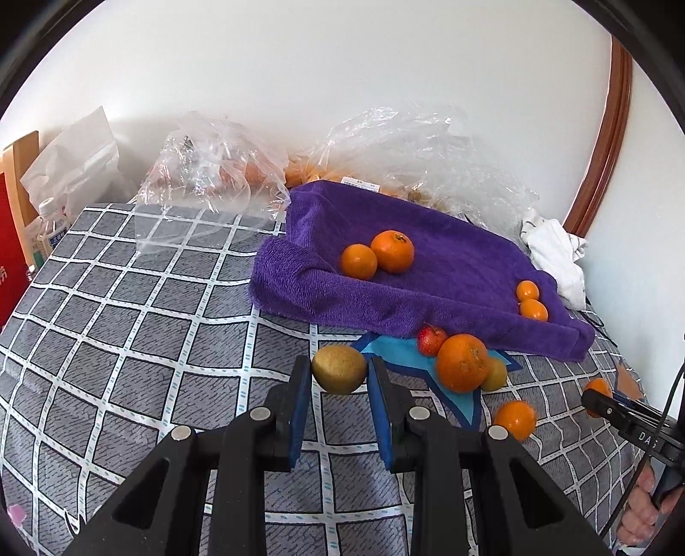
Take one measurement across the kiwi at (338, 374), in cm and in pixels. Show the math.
Actual size ≈ 2.2 cm
Edge pixels: (337, 394), (340, 345)
Apparent size = √((340 − 337)² + (394 − 345)²) = 49 px
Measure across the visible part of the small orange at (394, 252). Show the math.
Actual size ≈ 4.2 cm
Edge pixels: (385, 231), (403, 272)
Apparent size = √((403 − 385)² + (272 − 231)²) = 45 px
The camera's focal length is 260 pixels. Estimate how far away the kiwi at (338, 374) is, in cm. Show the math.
Depth = focal length × actual size / apparent size = 260 × 2.2 / 49 = 11.7 cm
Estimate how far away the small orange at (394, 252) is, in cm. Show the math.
Depth = focal length × actual size / apparent size = 260 × 4.2 / 45 = 24.3 cm
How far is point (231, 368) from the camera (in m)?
0.140
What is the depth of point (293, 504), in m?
0.094
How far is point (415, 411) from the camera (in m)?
0.077
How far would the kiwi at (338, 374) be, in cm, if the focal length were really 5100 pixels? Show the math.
Depth = focal length × actual size / apparent size = 5100 × 2.2 / 49 = 229.0 cm
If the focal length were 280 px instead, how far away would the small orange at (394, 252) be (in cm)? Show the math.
Depth = focal length × actual size / apparent size = 280 × 4.2 / 45 = 26.1 cm
